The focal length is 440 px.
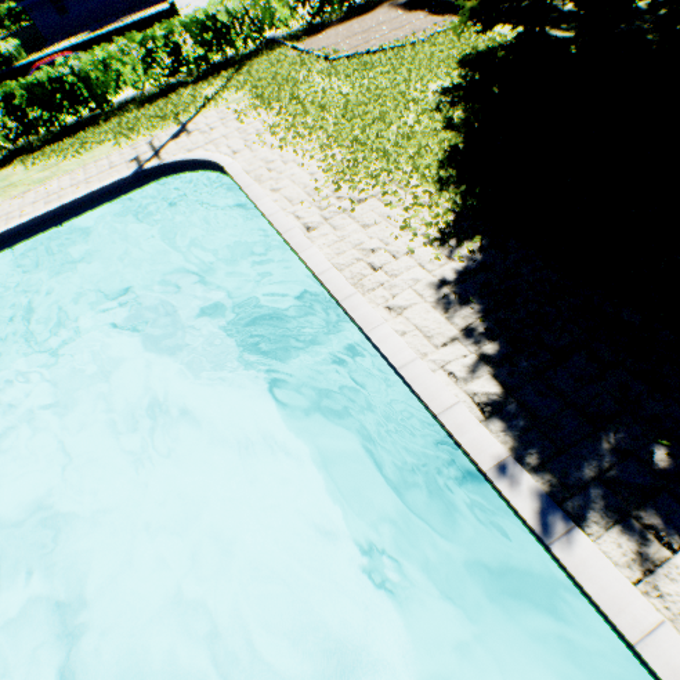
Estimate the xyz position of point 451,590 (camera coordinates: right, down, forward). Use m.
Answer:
(1.48, 3.32, 5.53)

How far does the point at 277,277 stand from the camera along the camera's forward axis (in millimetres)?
12731

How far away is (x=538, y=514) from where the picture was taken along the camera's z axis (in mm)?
3671

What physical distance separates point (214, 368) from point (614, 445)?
864cm

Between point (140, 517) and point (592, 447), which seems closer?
point (592, 447)

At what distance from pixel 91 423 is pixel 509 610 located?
9.53 m

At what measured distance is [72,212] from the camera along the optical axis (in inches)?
504

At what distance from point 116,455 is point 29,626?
10.3 feet

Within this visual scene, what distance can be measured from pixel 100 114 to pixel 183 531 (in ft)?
57.5

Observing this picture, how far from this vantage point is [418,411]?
571 cm

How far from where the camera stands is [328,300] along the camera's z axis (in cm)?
776

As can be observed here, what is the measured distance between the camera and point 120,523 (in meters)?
8.17

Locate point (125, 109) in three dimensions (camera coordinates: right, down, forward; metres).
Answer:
(-7.93, -8.54, 17.96)

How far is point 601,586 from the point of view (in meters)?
3.17

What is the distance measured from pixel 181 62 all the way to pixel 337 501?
18.4 meters

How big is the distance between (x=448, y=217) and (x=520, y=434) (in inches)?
165

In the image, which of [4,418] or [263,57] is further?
[263,57]

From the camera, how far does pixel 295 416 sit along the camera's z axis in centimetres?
868

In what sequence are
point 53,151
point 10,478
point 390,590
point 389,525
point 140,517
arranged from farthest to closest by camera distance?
point 53,151 → point 10,478 → point 140,517 → point 389,525 → point 390,590

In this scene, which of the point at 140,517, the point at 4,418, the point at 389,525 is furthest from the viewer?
the point at 4,418

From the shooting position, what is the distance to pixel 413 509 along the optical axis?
256 inches

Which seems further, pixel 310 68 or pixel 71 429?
pixel 310 68

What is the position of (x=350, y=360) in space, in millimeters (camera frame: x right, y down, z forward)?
(255, 444, 9162)
